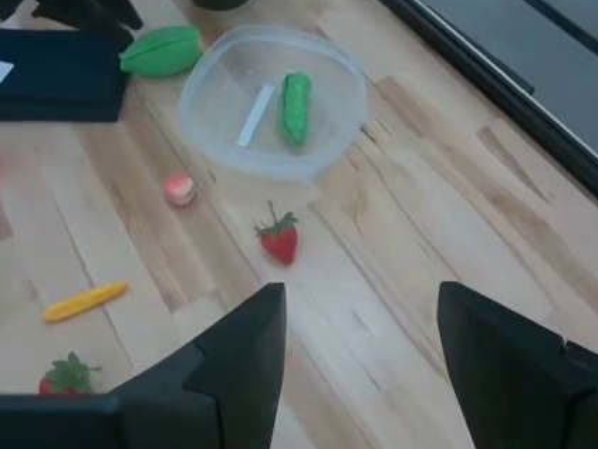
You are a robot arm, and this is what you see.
> In the actual world, point (459, 9) is how far from point (509, 425)? I need it in inches. A rough figure will do. Answer in a sentence.
The straight-line distance between point (459, 9) and point (509, 425) is 89 in.
> Tell me the distance from the camera to point (219, 415). I need it in inches. A rough figure will do. Answer in a sentence.
Along the camera's viewing axis, point (219, 415) is 2 in out.
> Please compare point (148, 309) and point (509, 425) and say which is nearer to the camera. Answer in a sentence.
Comparing point (148, 309) with point (509, 425), the nearer to the camera is point (509, 425).
> How far is point (148, 309) to point (388, 125)? I need it in inches. A rough figure will do. Answer in a sentence.
The distance separating point (148, 309) and point (388, 125) is roughly 12 in.
> Give the 3D distance separating point (415, 174) and point (370, 411). I need it in inches. A rough figure will do. Answer in a sentence.
The real-world distance between point (415, 174) and point (370, 411) is approximately 9 in.
> What is the depth value of point (415, 174)? I need it in inches. A rough figure will do. Answer in a sentence.
Point (415, 174) appears at a camera distance of 18 in.
